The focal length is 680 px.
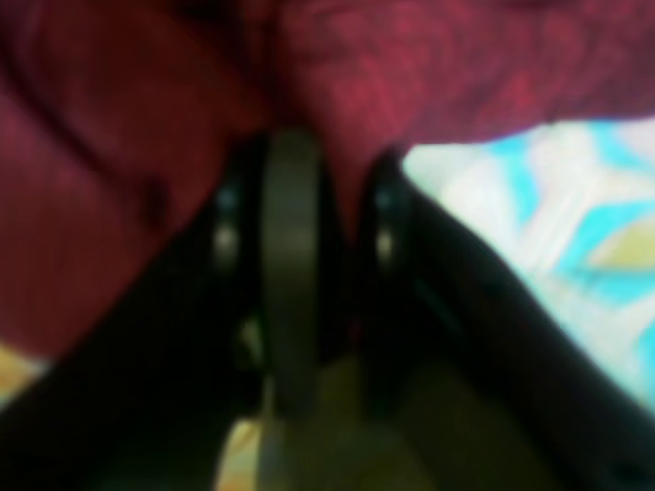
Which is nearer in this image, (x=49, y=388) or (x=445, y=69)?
(x=49, y=388)

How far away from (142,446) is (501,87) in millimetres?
69

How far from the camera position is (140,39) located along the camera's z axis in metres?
0.11

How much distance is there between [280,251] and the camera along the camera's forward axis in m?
0.09

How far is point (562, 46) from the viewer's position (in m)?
0.10

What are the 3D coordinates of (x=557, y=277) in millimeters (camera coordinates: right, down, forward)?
(36, 5, 107)

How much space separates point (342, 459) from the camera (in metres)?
0.12

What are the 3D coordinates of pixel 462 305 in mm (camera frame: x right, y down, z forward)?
(15, 7, 78)

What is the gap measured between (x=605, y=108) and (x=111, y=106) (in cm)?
7.9

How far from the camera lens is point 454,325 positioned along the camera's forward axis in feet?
0.25

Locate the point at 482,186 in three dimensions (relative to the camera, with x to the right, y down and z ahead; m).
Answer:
(0.024, -0.009, 0.104)

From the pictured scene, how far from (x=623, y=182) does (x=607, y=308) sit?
2.0 cm

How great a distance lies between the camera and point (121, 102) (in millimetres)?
113

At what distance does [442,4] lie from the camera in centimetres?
10.0

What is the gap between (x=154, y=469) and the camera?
70 mm

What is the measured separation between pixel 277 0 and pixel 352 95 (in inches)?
0.87

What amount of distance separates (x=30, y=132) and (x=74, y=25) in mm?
20

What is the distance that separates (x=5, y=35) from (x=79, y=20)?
0.048 feet

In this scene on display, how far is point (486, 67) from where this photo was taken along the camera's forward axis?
9.8 centimetres
